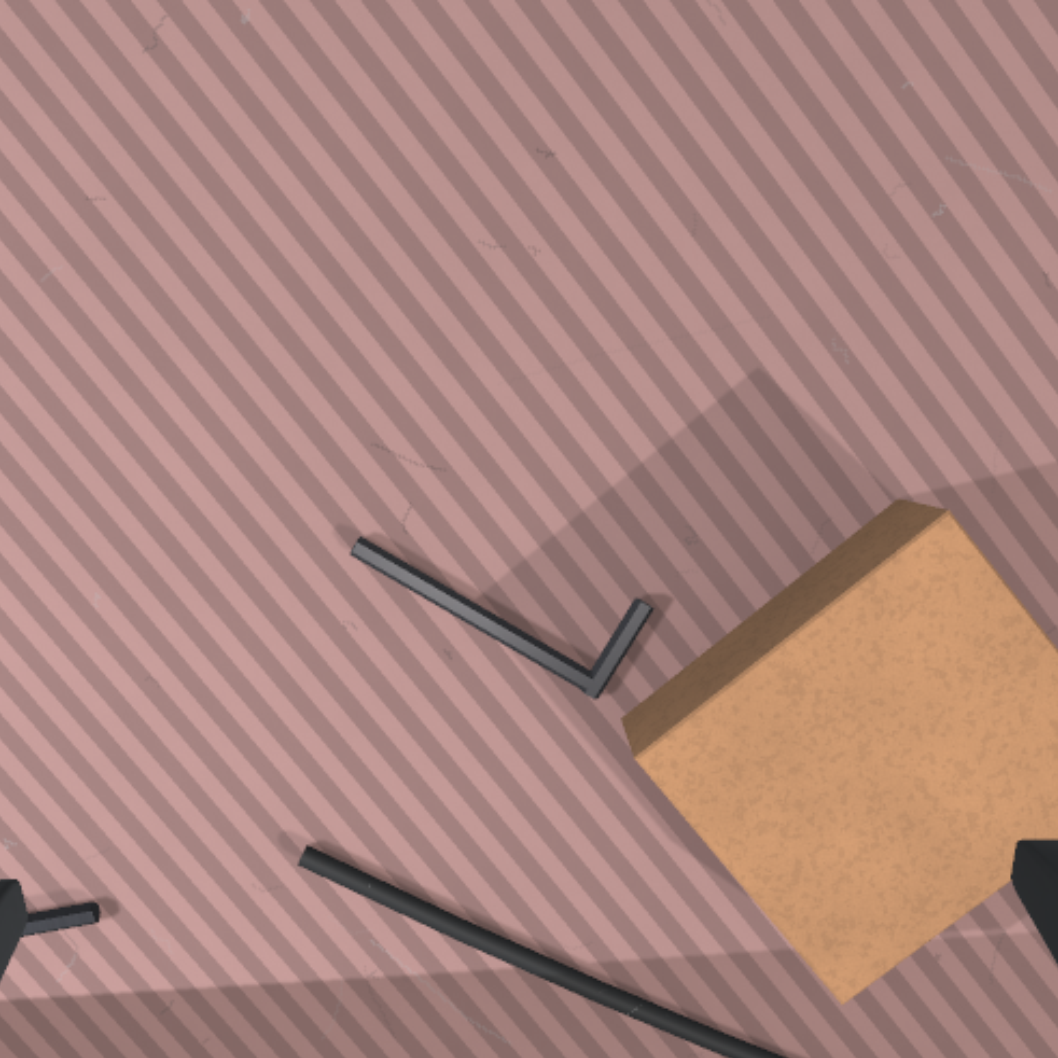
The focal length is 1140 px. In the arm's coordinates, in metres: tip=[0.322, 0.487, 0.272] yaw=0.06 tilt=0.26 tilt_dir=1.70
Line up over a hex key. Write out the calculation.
Hex key: at (509, 632)
Spot straight below the gripper: (517, 577)
Offset right in the picture ≈ -0.003 m
Offset up in the picture ≈ -0.015 m
Picture right, in the arm's axes = (cos(yaw), sin(yaw)) = (cos(0.06), sin(0.06)) = (0.998, 0.060)
Picture up, in the arm's axes = (-sin(yaw), cos(yaw)) = (-0.060, 0.998)
Move = offset right × picture right + offset up × picture up = -0.003 × (0.998, 0.060) + (-0.015) × (-0.060, 0.998) = (-0.002, -0.015) m
Target = tip + move = (0.322, 0.487) + (-0.002, -0.015) = (0.320, 0.472) m
Length of the move = √((-0.002)² + (-0.015)²) = 0.015 m
Lined up before the move (within 0.02 m)? 0.015 < 0.02, so yes
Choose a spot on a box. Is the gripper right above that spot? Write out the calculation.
Box: at (882, 744)
Spot straight below the gripper: (517, 577)
Offset right in the picture ≈ 0.089 m
Offset up in the picture ≈ -0.040 m
Picture right, in the arm's axes = (cos(yaw), sin(yaw)) = (cos(0.06), sin(0.06)) = (0.998, 0.060)
Picture up, in the arm's axes = (-sin(yaw), cos(yaw)) = (-0.060, 0.998)
Move = offset right × picture right + offset up × picture up = 0.089 × (0.998, 0.060) + (-0.040) × (-0.060, 0.998) = (0.091, -0.035) m
Target = tip + move = (0.322, 0.487) + (0.091, -0.035) = (0.413, 0.452) m
Length of the move = √(0.091² + (-0.035)²) = 0.097 m
Lined up (within 0.02 m)? 0.097 ≥ 0.02, so no
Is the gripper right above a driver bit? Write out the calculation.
Driver bit: at (35, 927)
Spot straight below the gripper: (517, 577)
Offset right in the picture ≈ -0.143 m
Offset up in the picture ≈ -0.096 m
Picture right, in the arm's axes = (cos(yaw), sin(yaw)) = (cos(0.06), sin(0.06)) = (0.998, 0.060)
Picture up, in the arm's axes = (-sin(yaw), cos(yaw)) = (-0.060, 0.998)
Move = offset right × picture right + offset up × picture up = -0.143 × (0.998, 0.060) + (-0.096) × (-0.060, 0.998) = (-0.137, -0.104) m
Target = tip + move = (0.322, 0.487) + (-0.137, -0.104) = (0.185, 0.383) m
Length of the move = √((-0.137)² + (-0.104)²) = 0.172 m
Lined up (within 0.02 m)? 0.172 ≥ 0.02, so no
